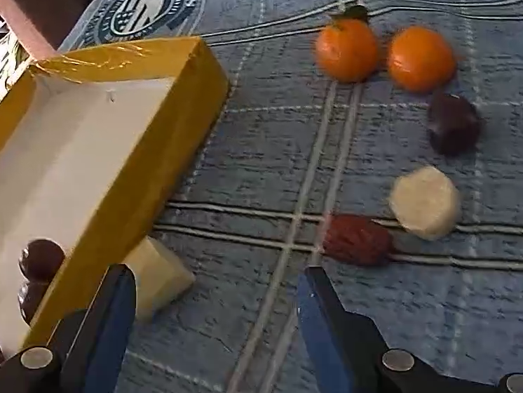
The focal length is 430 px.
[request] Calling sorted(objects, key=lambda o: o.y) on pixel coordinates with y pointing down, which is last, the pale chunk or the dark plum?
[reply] The pale chunk
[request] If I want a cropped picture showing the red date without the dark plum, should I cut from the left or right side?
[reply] Right
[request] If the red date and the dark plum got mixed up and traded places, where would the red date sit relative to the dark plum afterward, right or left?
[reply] Right
